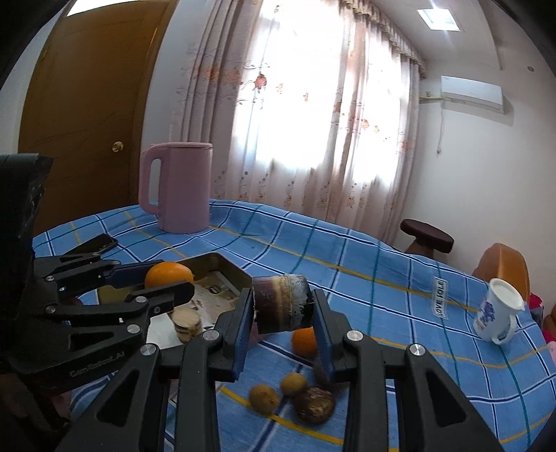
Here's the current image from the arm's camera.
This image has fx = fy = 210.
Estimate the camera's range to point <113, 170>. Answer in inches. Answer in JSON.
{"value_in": 31.4}

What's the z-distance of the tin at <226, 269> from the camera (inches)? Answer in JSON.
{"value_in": 12.6}

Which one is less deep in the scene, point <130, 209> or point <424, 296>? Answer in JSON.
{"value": "point <424, 296>"}

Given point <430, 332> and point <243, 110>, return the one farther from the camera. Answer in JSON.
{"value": "point <243, 110>"}

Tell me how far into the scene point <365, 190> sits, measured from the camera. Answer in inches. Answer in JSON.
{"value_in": 70.0}

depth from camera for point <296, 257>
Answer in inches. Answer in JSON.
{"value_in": 17.3}

